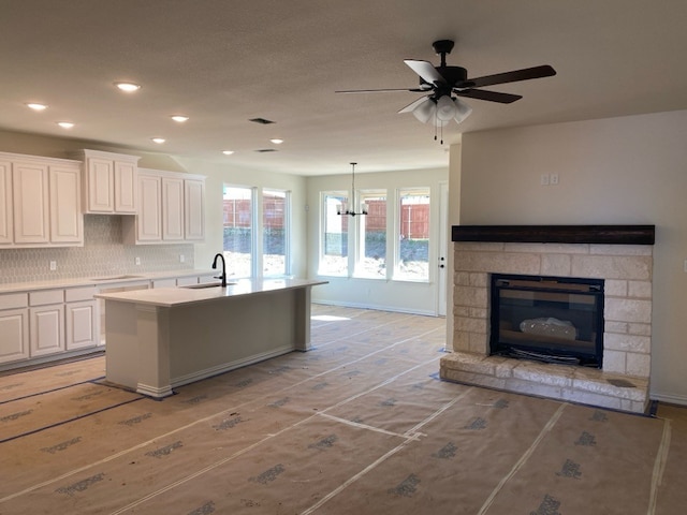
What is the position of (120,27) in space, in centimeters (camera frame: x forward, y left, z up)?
(259, 115, 119)

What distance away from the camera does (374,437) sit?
3.60 m

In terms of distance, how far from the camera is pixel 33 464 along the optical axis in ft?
10.3

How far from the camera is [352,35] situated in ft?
8.80

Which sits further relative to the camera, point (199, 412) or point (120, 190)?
point (120, 190)

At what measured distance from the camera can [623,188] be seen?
452 cm

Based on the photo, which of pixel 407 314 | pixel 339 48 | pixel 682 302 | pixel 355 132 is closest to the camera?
pixel 339 48

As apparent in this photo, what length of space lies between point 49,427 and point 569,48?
4339mm

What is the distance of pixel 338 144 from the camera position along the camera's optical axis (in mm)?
6125

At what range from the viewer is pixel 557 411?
4137 mm

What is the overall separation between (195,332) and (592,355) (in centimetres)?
378

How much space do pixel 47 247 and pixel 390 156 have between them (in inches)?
176

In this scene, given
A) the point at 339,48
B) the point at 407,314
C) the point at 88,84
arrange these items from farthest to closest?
the point at 407,314
the point at 88,84
the point at 339,48

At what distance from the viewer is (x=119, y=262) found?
6652mm

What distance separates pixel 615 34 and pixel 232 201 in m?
6.78

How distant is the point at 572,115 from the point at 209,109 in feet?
10.5

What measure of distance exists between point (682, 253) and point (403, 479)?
10.5ft

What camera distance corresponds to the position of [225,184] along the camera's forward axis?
827 cm

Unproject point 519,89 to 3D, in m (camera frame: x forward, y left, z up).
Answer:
(3.68, -1.29, 1.23)

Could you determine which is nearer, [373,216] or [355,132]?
[355,132]

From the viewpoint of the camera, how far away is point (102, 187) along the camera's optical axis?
6.03 meters

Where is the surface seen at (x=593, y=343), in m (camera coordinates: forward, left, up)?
(4.69, -2.34, -0.81)

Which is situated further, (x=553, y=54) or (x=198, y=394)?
(x=198, y=394)
